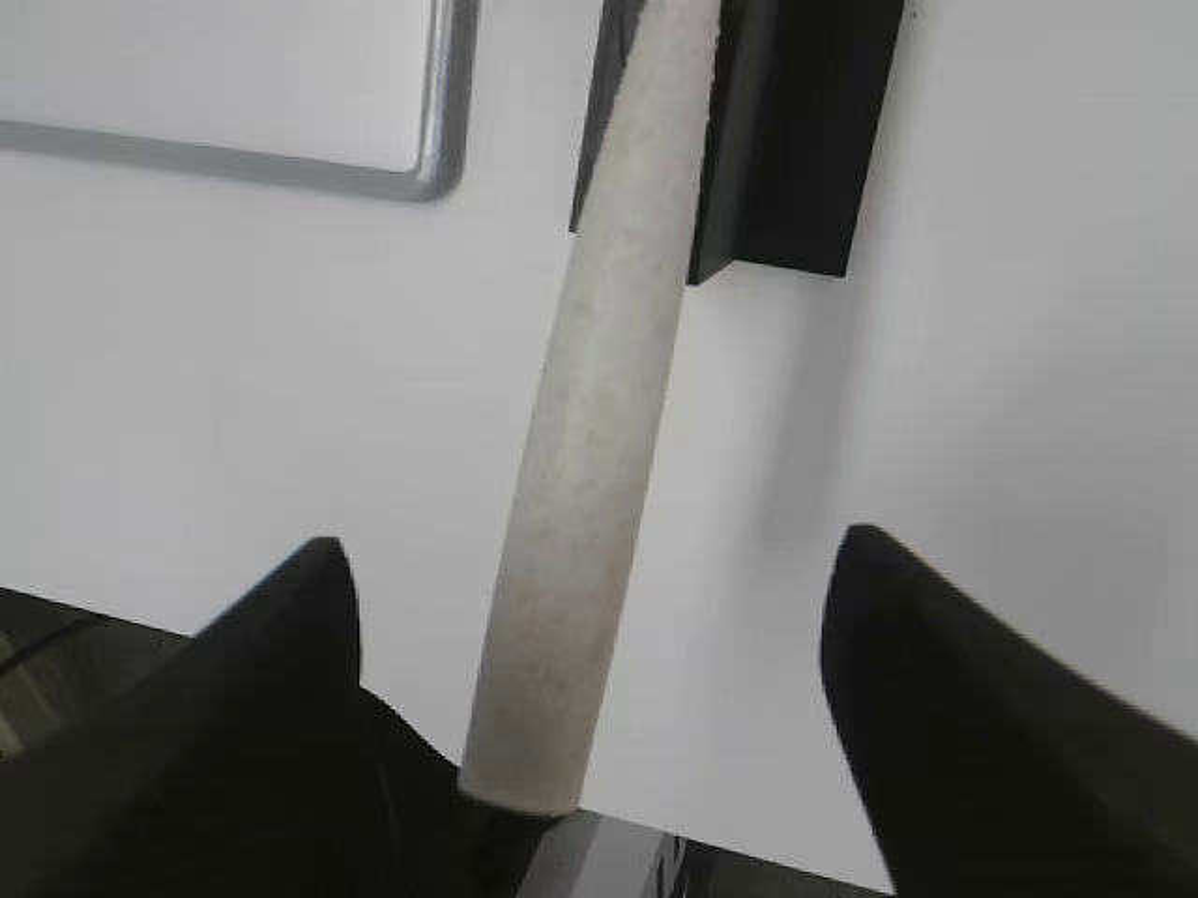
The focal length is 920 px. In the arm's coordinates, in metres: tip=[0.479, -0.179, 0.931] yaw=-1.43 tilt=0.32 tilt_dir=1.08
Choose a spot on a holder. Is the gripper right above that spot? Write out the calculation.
Holder: pixel (794, 131)
Spot straight below the gripper: (610, 578)
Offset right in the image: about 0.018 m
Offset up in the image: about 0.068 m
Image right, in the arm's axes = (cos(yaw), sin(yaw)) = (cos(-1.43), sin(-1.43)) = (0.140, -0.990)
Image up, in the arm's axes = (-sin(yaw), cos(yaw)) = (0.990, 0.140)
Move = offset right * image right + offset up * image up = 0.018 * (0.140, -0.990) + 0.068 * (0.990, 0.140) = (0.070, -0.008) m
New position = tip + move = (0.479, -0.179) + (0.070, -0.008) = (0.549, -0.187) m
Length of the move = sqrt(0.070^2 + (-0.008)^2) = 0.070 m
Lined up (within 0.02 m)? 0.070 >= 0.02, so no
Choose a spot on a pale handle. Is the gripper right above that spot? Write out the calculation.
Pale handle: pixel (588, 412)
Spot straight below the gripper: (610, 578)
Offset right in the image: about -0.004 m
Offset up in the image: about 0.024 m
Image right, in the arm's axes = (cos(yaw), sin(yaw)) = (cos(-1.43), sin(-1.43)) = (0.140, -0.990)
Image up, in the arm's axes = (-sin(yaw), cos(yaw)) = (0.990, 0.140)
Move = offset right * image right + offset up * image up = -0.004 * (0.140, -0.990) + 0.024 * (0.990, 0.140) = (0.023, 0.007) m
New position = tip + move = (0.479, -0.179) + (0.023, 0.007) = (0.502, -0.172) m
Length of the move = sqrt(0.023^2 + 0.007^2) = 0.024 m
Lined up (within 0.02 m)? 0.024 >= 0.02, so no
